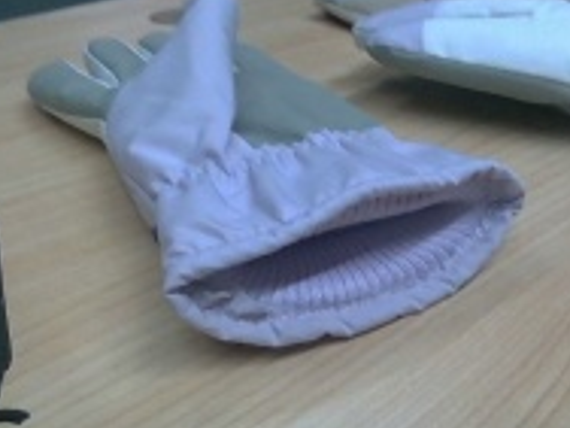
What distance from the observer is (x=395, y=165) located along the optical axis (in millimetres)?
198

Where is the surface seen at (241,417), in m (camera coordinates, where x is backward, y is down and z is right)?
(-0.168, 0.052, -0.011)

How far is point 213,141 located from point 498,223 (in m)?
0.097

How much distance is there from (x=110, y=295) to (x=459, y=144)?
172 mm

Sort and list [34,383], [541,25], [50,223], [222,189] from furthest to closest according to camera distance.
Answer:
[541,25]
[50,223]
[222,189]
[34,383]

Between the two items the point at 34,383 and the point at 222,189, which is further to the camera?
the point at 222,189

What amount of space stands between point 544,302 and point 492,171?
0.144 ft

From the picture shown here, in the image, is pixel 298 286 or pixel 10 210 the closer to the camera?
pixel 298 286

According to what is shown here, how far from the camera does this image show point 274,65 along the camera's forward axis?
32.6cm

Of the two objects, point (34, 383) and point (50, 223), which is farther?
point (50, 223)

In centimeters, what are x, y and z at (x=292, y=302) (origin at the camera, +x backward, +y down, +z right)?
(-18.6, 2.5, 0.2)

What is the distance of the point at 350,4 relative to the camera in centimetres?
45.4

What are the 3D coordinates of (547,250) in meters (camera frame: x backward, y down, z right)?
(-0.229, 0.013, 0.090)

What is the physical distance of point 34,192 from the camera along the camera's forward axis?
26.7 centimetres

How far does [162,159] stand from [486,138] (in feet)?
0.527

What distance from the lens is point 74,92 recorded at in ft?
1.010

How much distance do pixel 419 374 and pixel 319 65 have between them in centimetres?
24.9

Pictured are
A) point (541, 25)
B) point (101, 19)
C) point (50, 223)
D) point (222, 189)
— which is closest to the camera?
point (222, 189)

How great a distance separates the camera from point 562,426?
6.50 inches

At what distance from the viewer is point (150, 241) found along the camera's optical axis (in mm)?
236

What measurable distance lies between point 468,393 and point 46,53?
1.171 ft

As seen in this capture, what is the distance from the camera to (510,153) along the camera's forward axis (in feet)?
0.957

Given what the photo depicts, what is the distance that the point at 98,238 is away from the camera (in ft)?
0.785
